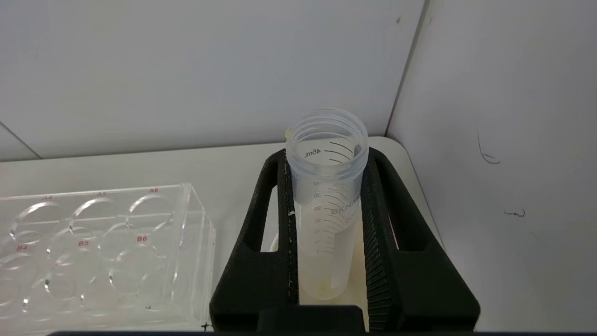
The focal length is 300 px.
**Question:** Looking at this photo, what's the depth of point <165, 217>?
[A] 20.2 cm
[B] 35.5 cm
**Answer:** A

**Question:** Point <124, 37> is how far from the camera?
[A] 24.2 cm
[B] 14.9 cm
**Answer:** A

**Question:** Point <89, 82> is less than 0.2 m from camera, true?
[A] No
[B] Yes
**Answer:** A

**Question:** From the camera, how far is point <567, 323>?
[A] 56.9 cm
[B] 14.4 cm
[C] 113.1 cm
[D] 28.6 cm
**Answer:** B

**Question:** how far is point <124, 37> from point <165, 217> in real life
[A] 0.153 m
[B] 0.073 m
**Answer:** A

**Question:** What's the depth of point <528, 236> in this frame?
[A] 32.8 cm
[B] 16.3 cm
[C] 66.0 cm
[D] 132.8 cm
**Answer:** B

